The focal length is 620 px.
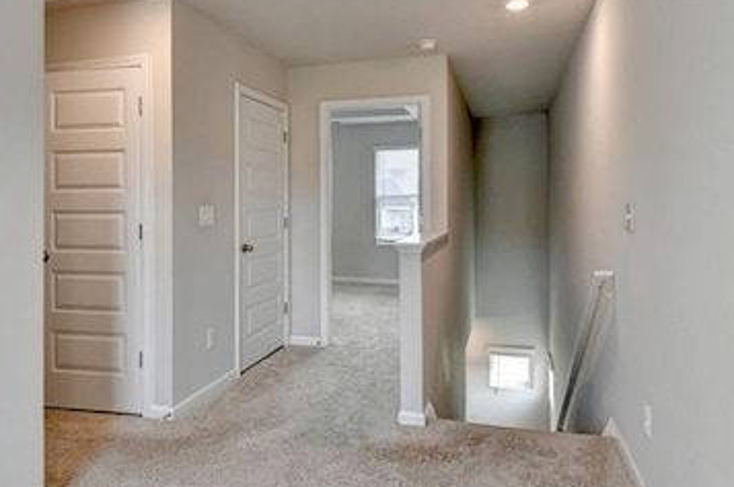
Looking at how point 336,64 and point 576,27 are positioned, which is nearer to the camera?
point 576,27

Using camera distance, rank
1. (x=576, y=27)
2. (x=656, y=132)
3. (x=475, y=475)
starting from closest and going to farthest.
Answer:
(x=656, y=132) < (x=475, y=475) < (x=576, y=27)

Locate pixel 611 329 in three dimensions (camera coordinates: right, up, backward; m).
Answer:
(1.19, -0.41, -3.22)

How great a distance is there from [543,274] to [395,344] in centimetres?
354

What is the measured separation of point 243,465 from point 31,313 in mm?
1141

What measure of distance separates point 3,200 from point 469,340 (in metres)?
6.29

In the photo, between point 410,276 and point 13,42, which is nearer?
point 13,42

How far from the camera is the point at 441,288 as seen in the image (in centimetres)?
428

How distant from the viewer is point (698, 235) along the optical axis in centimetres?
179

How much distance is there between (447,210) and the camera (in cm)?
489

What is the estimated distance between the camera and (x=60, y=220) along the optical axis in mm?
3328

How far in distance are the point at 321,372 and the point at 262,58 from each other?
2258 mm

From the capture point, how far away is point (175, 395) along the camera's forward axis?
3.28m

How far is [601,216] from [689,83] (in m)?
1.74

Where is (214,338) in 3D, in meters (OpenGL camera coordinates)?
(-0.93, -0.57, -3.73)

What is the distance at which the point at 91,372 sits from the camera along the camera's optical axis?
3.37 meters

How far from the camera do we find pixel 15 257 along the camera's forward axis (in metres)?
2.04

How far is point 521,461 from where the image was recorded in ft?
9.24

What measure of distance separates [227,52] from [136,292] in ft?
5.34

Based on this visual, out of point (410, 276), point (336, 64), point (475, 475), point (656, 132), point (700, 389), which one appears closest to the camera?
point (700, 389)

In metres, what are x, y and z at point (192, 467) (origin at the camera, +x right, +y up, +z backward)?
(-0.77, -0.97, -2.70)

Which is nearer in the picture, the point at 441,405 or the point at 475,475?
the point at 475,475

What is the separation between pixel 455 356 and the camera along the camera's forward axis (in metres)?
5.61
